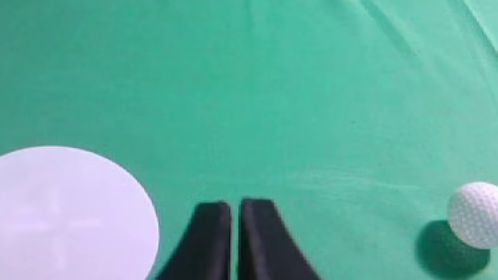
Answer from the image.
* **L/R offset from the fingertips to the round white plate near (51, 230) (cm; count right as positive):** -10.3
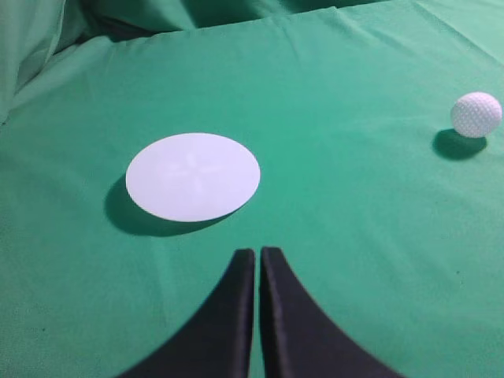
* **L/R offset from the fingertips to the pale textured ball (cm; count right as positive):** 18.7
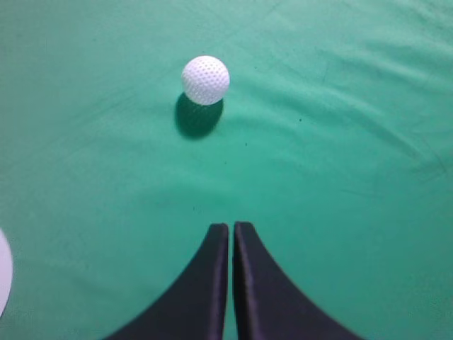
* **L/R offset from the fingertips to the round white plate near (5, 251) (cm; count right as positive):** -17.1
